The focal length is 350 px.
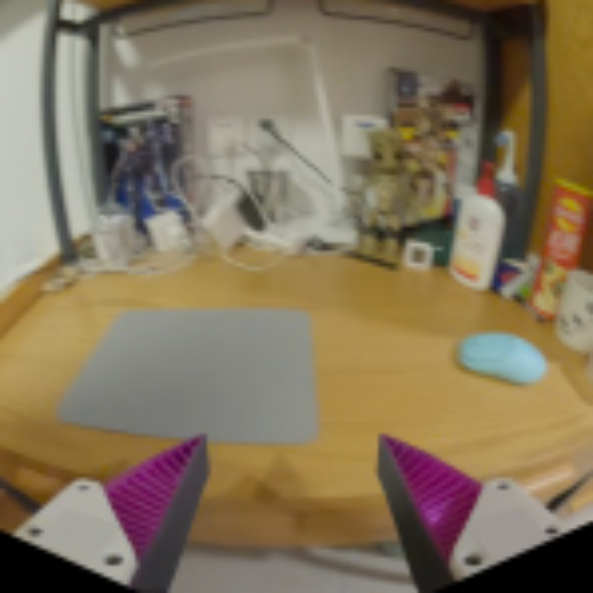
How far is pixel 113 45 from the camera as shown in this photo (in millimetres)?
595

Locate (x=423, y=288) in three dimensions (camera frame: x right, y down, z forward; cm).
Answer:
(19.5, -1.3, 50.9)

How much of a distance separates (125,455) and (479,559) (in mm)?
275

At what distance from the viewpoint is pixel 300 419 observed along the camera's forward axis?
0.291 meters

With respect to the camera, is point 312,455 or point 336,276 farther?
point 336,276

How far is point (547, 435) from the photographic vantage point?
0.824ft

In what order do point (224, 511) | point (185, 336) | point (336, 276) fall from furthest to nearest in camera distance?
point (336, 276) → point (185, 336) → point (224, 511)

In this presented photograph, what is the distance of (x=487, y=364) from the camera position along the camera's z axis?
1.071 ft

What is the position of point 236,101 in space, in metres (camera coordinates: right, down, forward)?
(-0.123, -0.411, 0.644)

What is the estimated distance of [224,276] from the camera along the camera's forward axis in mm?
536

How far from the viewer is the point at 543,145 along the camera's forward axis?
436 mm

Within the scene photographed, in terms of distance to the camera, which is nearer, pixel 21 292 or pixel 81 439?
pixel 81 439

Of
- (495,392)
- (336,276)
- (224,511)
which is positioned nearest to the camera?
(224,511)

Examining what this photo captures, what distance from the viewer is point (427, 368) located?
0.351 m

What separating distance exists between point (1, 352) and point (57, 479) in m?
0.250

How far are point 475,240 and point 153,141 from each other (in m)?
0.635

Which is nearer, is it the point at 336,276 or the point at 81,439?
the point at 81,439

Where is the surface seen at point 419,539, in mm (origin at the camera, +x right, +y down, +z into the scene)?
(38, 73, 81)

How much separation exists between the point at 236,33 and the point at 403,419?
75.7cm

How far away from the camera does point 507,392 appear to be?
311 millimetres

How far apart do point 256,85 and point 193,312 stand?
0.496 m

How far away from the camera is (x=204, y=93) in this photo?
64.2cm

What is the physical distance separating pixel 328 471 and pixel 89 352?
0.307 meters
